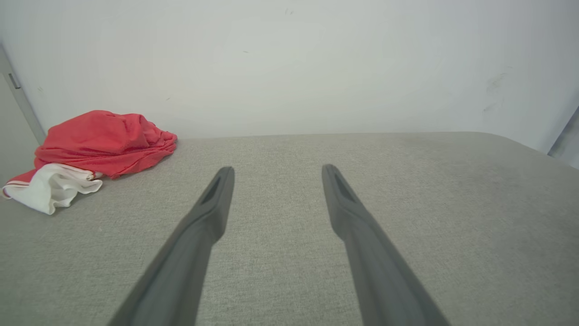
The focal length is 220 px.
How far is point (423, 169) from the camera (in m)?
0.365
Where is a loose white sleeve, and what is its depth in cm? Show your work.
Pixel: (50, 192)
Edge pixels: (43, 166), (62, 207)
Span in pixels = √((62 - 43)² + (207 - 166)²) = 45 px
Physical span ≈ 5.6 cm
Distance from the camera = focal length × physical span / span in pixels = 220 × 5.6 / 45 = 27.4 cm
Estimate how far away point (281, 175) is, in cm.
33.8
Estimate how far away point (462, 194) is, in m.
0.312
